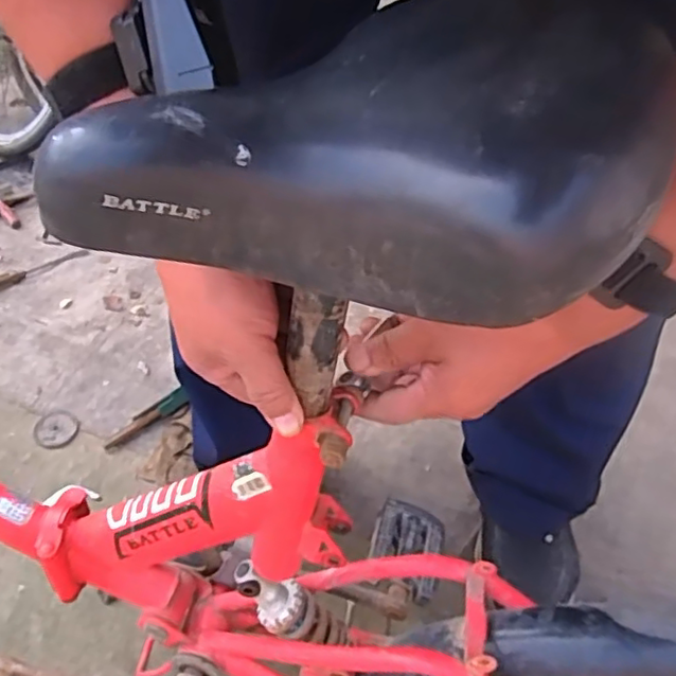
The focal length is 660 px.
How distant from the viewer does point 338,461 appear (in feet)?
1.203

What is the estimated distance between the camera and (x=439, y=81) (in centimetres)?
23.9

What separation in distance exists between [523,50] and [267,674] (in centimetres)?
52.0

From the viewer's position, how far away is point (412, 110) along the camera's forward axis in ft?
0.776

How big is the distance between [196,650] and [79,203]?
1.472 feet

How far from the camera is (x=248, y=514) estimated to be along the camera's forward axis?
0.442m

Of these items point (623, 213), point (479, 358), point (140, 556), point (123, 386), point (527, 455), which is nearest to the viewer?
point (623, 213)

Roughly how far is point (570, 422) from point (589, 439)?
2.2cm

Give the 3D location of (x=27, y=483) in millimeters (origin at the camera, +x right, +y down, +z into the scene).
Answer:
(-386, 181, 784)

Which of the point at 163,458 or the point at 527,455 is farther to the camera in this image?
the point at 163,458

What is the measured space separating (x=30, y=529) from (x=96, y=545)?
6.6cm

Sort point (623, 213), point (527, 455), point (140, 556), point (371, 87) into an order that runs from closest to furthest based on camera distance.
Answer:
1. point (623, 213)
2. point (371, 87)
3. point (140, 556)
4. point (527, 455)

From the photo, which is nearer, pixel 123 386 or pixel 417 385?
pixel 417 385

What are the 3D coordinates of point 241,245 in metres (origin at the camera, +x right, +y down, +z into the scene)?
(-0.039, -0.036, 0.258)

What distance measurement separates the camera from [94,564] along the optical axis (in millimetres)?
523

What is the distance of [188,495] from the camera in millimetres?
451

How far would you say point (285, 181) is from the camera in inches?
9.48

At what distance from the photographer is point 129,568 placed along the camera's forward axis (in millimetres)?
521

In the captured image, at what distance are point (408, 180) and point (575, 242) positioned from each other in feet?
0.185

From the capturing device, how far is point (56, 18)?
28.1 cm

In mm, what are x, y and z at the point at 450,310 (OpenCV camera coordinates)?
(39, -9, 239)

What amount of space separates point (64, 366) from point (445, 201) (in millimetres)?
832

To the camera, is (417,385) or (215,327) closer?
(215,327)
